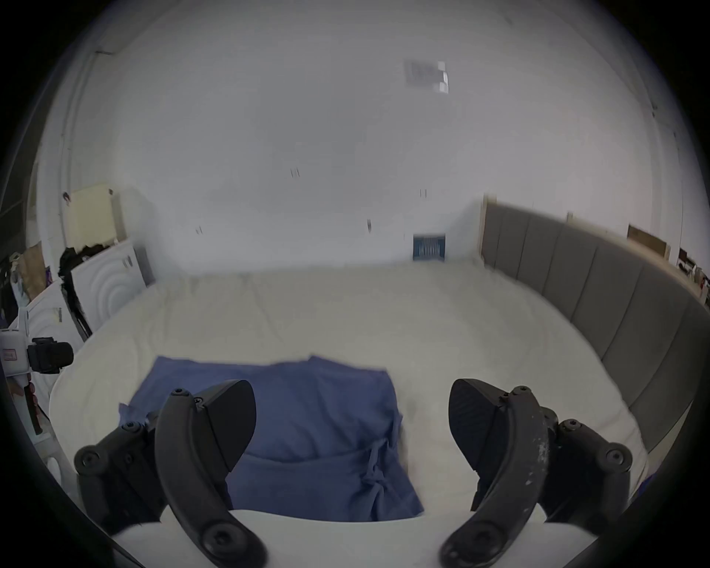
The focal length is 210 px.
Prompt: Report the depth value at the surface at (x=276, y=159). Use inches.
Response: 33.3

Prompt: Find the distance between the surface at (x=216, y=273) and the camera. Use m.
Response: 1.048

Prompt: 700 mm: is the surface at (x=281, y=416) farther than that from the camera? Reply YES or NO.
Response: NO.

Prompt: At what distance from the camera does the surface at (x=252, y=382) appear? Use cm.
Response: 38.0

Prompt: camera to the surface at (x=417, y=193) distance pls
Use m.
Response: 0.924

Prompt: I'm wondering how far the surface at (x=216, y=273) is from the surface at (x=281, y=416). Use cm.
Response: 103.8

